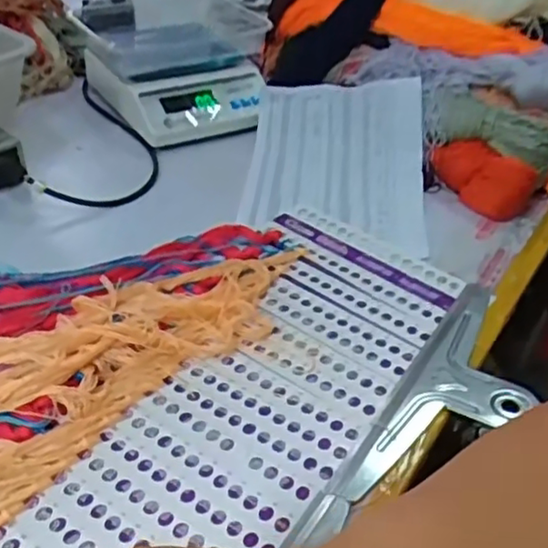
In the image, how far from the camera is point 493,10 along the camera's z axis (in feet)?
2.84

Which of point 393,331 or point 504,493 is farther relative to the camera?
point 393,331

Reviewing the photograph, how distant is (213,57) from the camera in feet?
2.93

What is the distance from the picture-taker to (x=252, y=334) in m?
0.57

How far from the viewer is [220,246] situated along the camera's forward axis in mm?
660

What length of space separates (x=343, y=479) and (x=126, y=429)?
0.540 ft

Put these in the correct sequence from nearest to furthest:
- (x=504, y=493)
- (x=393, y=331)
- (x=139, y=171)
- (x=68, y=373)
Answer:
(x=504, y=493), (x=68, y=373), (x=393, y=331), (x=139, y=171)

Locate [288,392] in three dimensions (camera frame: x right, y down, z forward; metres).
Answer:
(0.012, 0.096, 0.524)

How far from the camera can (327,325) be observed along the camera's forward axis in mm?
591

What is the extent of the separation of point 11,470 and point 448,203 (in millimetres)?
558

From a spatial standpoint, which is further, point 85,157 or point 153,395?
point 85,157

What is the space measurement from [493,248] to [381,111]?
0.24 meters

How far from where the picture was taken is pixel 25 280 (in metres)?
0.60

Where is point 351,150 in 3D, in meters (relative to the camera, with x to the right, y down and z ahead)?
(0.099, -0.158, 0.849)

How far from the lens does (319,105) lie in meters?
0.84

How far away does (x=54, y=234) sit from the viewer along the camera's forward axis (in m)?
0.73

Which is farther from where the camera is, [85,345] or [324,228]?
[324,228]

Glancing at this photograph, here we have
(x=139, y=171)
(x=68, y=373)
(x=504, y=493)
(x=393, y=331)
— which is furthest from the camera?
(x=139, y=171)

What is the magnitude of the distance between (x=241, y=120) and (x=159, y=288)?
35.6 centimetres

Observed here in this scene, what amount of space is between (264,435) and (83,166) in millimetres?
478

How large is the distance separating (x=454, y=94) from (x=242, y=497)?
55.9cm

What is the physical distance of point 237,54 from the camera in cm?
94.4

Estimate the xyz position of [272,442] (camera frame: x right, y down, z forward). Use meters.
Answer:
(-0.001, 0.127, 0.485)
